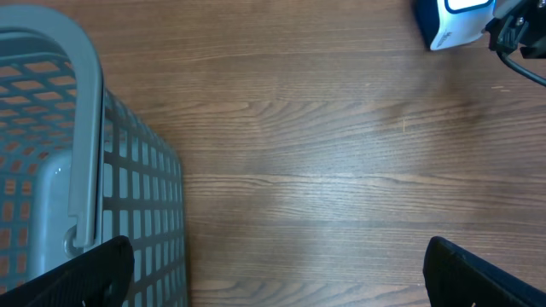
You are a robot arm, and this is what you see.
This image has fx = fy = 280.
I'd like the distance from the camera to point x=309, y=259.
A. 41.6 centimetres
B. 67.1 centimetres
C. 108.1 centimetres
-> A. 41.6 centimetres
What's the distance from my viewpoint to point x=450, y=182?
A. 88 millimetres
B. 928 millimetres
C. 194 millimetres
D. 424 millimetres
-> D. 424 millimetres
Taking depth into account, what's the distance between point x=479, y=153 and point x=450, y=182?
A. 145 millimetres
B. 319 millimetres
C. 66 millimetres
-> C. 66 millimetres
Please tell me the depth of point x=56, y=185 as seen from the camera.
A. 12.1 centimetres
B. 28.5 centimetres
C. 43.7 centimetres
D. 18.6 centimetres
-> C. 43.7 centimetres
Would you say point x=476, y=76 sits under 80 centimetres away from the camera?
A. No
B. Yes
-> B. Yes
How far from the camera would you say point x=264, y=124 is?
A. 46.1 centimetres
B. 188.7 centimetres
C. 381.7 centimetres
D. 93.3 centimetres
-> A. 46.1 centimetres
